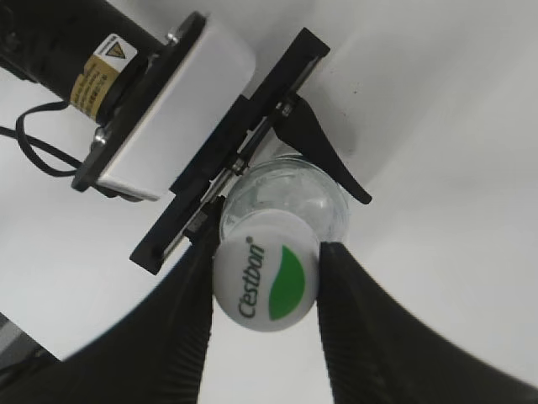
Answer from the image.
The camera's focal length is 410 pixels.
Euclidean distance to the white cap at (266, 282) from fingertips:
1.9 centimetres
